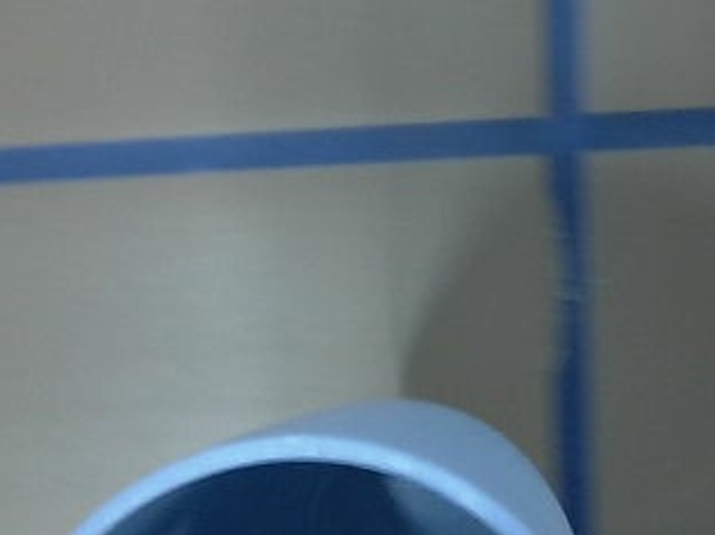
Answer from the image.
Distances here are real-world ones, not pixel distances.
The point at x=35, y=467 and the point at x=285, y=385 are 7.7 centimeters apart.
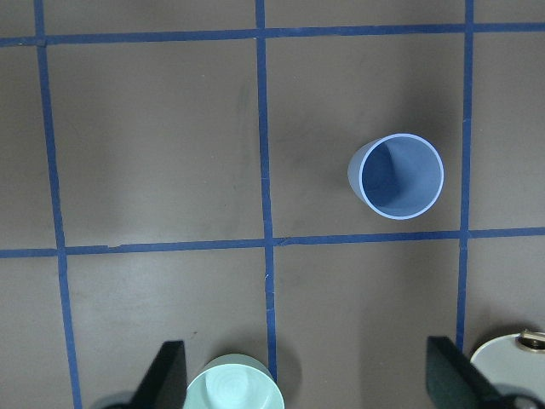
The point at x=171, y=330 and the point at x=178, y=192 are 16.9 centimeters apart.
